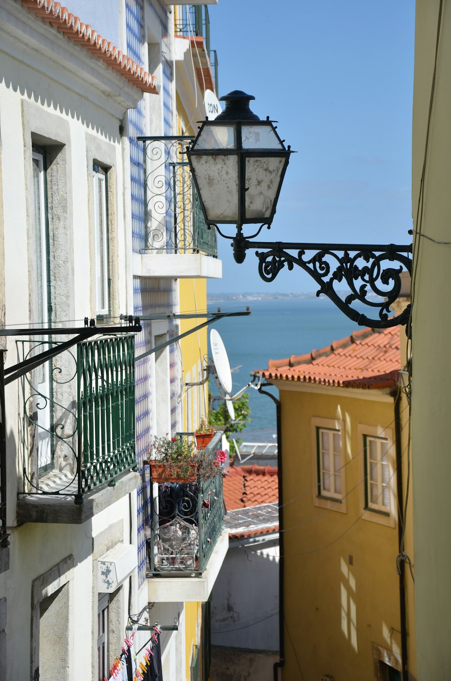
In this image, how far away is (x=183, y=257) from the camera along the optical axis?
9742 mm

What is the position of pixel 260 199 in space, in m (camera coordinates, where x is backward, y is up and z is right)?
(-4.29, 0.72, 0.18)

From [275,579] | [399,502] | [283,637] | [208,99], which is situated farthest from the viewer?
[275,579]

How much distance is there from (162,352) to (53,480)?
18.1ft

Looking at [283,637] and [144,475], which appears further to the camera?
[283,637]

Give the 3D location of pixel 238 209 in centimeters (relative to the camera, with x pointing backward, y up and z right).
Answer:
(-427, 66, 6)

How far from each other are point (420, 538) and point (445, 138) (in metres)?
1.98

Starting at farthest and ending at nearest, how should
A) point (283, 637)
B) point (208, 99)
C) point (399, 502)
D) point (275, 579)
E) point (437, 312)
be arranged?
point (275, 579), point (283, 637), point (399, 502), point (208, 99), point (437, 312)

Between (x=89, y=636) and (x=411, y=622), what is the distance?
8521mm

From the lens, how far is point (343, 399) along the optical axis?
1539cm

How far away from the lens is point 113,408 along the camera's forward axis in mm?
6062

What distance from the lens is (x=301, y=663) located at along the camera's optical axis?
16.9m

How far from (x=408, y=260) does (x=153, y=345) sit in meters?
6.58

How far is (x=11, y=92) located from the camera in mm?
5242

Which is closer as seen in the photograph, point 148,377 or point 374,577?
point 148,377

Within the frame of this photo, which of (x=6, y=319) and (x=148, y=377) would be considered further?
(x=148, y=377)

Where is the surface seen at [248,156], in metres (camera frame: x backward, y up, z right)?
(-4.19, 0.91, 0.11)

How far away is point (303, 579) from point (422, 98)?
1393 cm

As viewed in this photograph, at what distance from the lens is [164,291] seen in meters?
11.2

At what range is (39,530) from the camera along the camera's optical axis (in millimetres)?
5605

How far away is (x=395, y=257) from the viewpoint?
4.07m

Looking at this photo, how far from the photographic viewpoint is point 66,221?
620 centimetres

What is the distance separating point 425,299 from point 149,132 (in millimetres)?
7000
